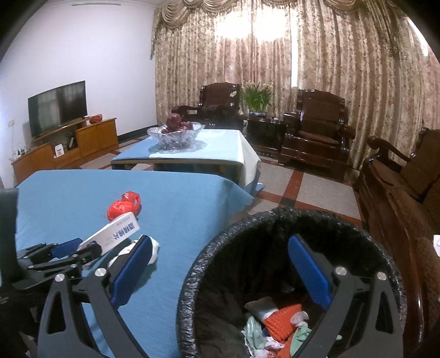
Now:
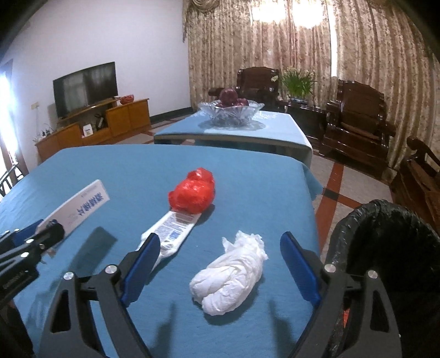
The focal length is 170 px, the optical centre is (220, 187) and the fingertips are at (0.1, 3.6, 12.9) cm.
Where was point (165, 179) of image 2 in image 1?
[110, 201]
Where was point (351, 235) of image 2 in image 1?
[228, 240]
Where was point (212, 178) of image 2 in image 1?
[137, 198]
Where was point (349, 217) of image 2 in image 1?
[234, 226]
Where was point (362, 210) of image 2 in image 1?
[252, 219]
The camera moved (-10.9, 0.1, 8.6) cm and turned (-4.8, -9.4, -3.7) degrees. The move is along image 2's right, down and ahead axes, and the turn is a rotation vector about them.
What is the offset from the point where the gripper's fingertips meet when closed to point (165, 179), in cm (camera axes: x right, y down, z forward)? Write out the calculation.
In image 1: (110, 201)
Lens distortion: too large to triangulate
Estimated depth ≈ 32.0 cm
Right of the camera ≈ -10.6 cm
Down from the camera ≈ -1.5 cm
From the fingertips = (right, down, depth) − fingertips = (-10.6, -1.5, 32.0) − (0.1, 3.6, 12.9) = (-10.7, -5.1, 19.1) cm
If I closed now, would that point be between the fingertips? no
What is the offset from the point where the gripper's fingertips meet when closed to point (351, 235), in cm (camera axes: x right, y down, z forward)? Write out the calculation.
In image 1: (228, 240)
Lens distortion: too large to triangulate
Estimated depth ≈ 14.8 cm
Right of the camera ≈ 15.4 cm
Down from the camera ≈ 5.5 cm
From the fingertips = (right, down, depth) − fingertips = (15.4, 5.5, 14.8) − (0.1, 3.6, 12.9) = (15.3, 1.9, 1.9) cm
If I closed now, would that point be between the fingertips? no
